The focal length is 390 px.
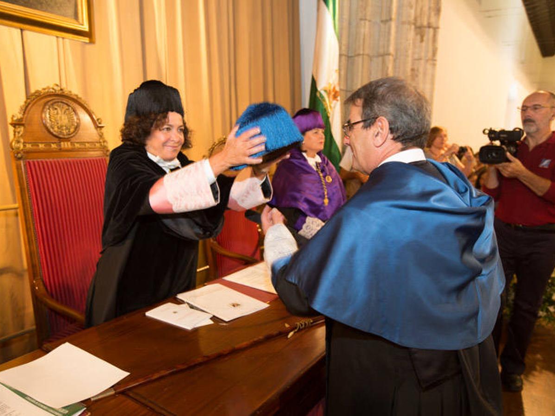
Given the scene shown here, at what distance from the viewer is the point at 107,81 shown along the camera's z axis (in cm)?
262

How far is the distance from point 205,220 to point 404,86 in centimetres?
93

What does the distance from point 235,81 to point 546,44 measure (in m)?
5.63

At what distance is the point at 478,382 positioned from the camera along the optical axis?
1105 mm

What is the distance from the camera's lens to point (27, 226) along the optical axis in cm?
179

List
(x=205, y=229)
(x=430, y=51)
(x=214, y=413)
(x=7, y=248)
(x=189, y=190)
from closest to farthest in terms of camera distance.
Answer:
1. (x=214, y=413)
2. (x=189, y=190)
3. (x=205, y=229)
4. (x=7, y=248)
5. (x=430, y=51)

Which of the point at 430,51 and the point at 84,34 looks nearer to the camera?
the point at 84,34

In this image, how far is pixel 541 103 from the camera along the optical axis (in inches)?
100

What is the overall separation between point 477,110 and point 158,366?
7.13 metres

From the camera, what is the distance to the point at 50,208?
74.0 inches

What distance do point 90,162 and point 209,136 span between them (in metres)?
1.41

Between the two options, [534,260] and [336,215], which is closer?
[336,215]

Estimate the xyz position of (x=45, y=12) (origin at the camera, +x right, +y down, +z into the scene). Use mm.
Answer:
(-1332, -1122, 2212)

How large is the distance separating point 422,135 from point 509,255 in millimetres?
1979

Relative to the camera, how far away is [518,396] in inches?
101

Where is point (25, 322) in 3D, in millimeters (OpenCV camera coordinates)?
(-1535, 697, 2349)

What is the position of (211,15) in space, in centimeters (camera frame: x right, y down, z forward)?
(-55, -161, 326)

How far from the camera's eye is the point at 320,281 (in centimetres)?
99

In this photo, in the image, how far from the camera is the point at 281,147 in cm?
132

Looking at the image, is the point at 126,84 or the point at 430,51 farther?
the point at 430,51

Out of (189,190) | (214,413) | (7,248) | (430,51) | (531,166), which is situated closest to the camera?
(214,413)

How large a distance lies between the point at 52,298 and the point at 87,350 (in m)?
0.72

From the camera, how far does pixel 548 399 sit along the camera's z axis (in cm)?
254
